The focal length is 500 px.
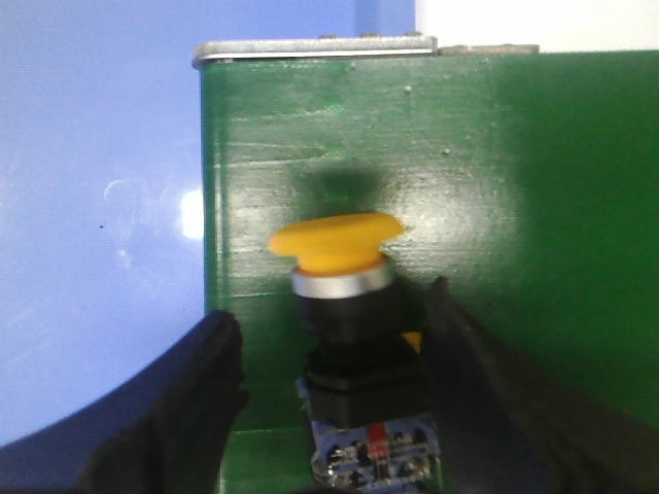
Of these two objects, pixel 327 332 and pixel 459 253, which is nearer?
pixel 327 332

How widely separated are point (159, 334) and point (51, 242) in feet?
0.215

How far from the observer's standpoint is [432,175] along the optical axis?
0.535 feet

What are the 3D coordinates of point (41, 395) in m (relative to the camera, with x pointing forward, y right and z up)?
(0.237, -0.134, -0.080)

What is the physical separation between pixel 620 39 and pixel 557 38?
0.090ft

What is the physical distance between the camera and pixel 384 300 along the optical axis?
141 mm

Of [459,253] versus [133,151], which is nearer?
[459,253]

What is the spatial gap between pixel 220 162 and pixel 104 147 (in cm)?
9.7

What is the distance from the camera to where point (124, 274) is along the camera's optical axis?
23.4cm

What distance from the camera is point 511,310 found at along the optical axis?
0.163 m

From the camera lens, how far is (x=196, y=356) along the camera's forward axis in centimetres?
10.0

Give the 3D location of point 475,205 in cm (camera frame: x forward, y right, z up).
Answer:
(16.3, 4.7, 0.6)

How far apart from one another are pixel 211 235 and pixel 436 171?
7.6cm

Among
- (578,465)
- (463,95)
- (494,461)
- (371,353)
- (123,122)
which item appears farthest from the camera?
(123,122)

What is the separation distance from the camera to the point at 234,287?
0.543ft

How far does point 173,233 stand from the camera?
23.2 centimetres

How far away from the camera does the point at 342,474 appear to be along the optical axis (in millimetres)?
141

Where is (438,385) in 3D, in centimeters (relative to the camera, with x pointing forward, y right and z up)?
(12.0, 2.5, -3.8)

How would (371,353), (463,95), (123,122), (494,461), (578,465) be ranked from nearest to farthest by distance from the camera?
(578,465) < (494,461) < (371,353) < (463,95) < (123,122)

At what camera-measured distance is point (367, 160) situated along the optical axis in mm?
163

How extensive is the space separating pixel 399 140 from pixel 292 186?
0.037 metres

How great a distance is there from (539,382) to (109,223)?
20.3 centimetres
